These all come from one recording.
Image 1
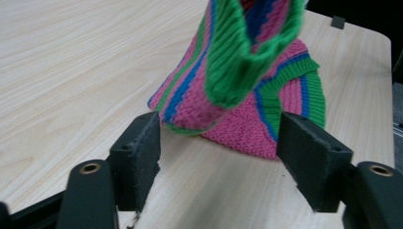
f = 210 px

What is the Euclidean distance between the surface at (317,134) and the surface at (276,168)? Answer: about 9.6 centimeters
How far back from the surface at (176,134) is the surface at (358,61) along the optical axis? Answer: about 10.7 centimeters
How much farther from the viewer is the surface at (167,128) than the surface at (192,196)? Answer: about 3.6 centimeters
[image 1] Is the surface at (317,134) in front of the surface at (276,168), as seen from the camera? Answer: yep
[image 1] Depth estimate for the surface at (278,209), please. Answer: about 14.4 centimeters
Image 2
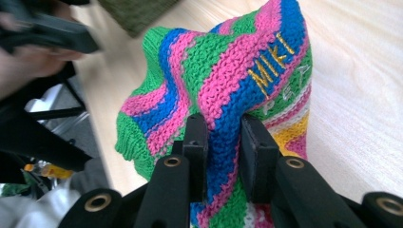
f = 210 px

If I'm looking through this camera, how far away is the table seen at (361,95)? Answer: about 16.0 centimeters
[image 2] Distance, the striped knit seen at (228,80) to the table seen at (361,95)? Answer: about 13.5 centimeters
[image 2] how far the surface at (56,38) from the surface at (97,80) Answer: about 16.0 centimeters
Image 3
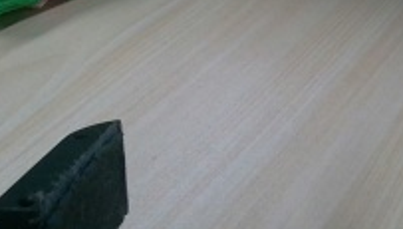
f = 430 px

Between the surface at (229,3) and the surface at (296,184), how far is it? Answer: about 10.9 centimeters
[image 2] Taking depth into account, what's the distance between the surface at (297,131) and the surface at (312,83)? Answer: about 7.9 centimeters
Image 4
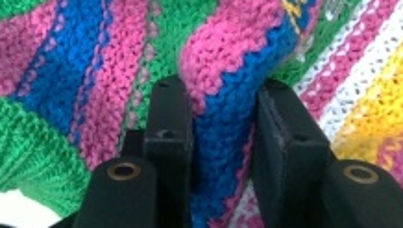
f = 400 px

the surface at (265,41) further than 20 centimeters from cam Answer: nope
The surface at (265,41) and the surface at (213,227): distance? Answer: about 4.2 centimeters
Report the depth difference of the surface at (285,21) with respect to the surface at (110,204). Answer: about 2.4 centimeters
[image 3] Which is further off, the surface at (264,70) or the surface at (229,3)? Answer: the surface at (229,3)
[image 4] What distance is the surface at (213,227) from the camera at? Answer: about 9.2 centimeters
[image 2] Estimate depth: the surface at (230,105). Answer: about 8.7 centimeters
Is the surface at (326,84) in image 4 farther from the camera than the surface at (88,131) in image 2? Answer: nope
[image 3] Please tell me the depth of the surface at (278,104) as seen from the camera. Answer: about 18.3 centimeters
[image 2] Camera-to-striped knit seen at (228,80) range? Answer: about 8.7 centimeters
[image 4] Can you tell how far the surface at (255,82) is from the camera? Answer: about 8.6 centimeters
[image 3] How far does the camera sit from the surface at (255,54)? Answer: about 20.1 centimeters
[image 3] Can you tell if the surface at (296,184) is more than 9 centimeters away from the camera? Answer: yep
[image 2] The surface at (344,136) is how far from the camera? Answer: about 15.4 centimeters
